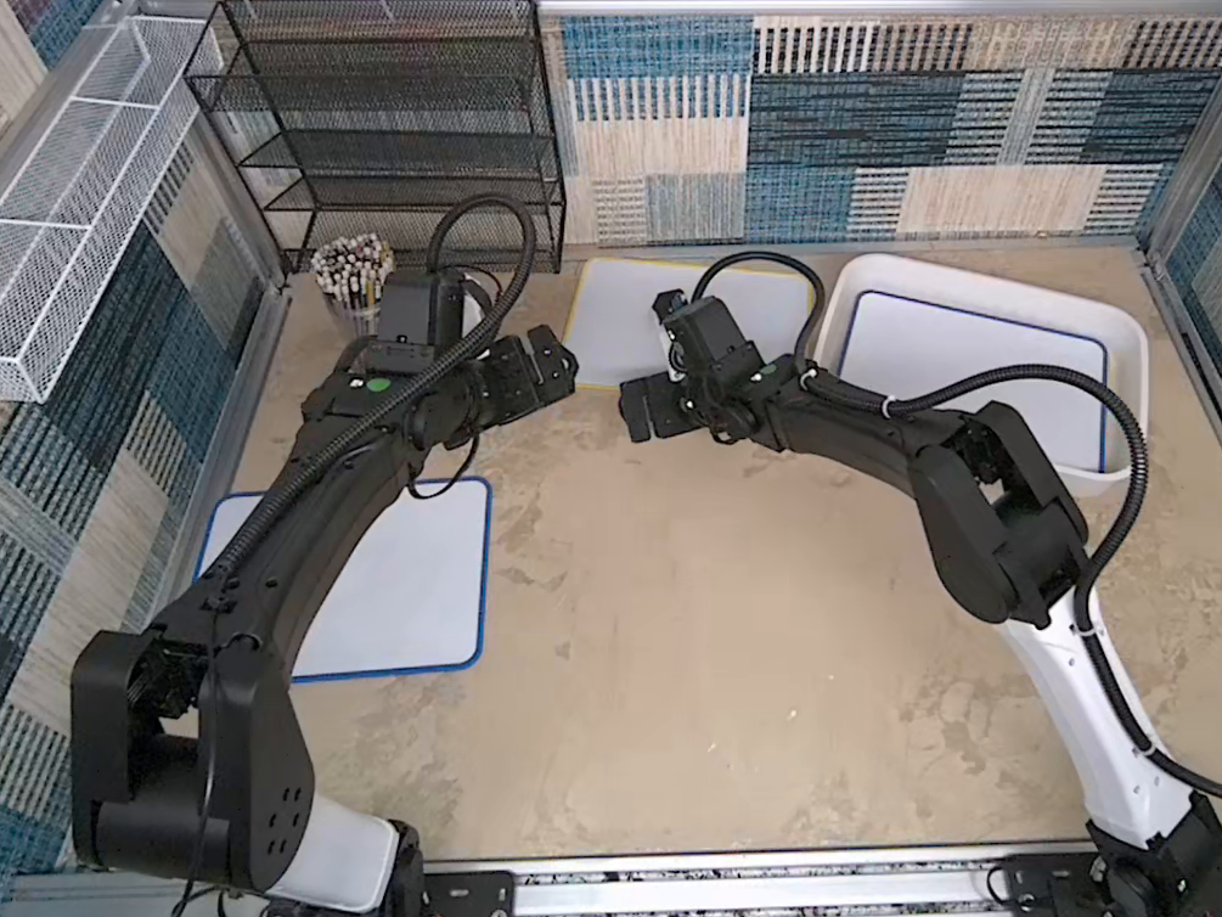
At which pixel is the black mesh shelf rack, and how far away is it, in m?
(420, 123), 1.108 m
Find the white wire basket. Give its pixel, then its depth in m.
(6, 321), 0.714 m
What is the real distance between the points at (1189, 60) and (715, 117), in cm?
55.1
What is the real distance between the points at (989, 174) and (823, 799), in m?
0.78
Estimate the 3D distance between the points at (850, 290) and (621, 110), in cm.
35.1
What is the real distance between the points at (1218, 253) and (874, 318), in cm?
44.0
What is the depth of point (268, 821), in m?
0.44
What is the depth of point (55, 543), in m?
0.84
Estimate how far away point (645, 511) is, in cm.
100.6
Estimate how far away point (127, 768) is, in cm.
42.9
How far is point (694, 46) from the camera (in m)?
1.04
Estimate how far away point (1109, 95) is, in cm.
110.5
